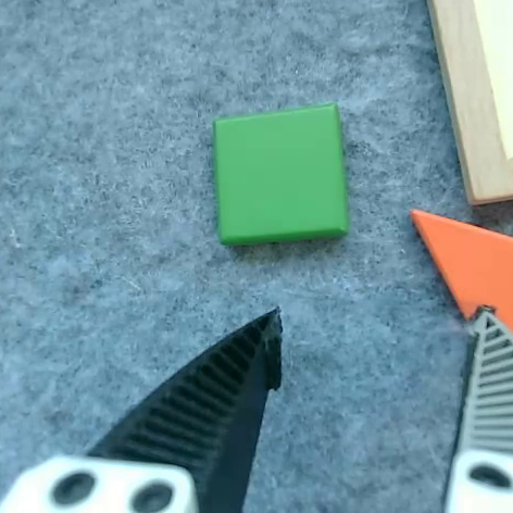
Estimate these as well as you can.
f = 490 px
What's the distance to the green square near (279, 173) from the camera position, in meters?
0.129 m.
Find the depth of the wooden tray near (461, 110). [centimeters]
12.5 cm.
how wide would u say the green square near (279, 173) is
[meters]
0.035 m.
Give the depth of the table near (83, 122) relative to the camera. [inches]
5.8 in.
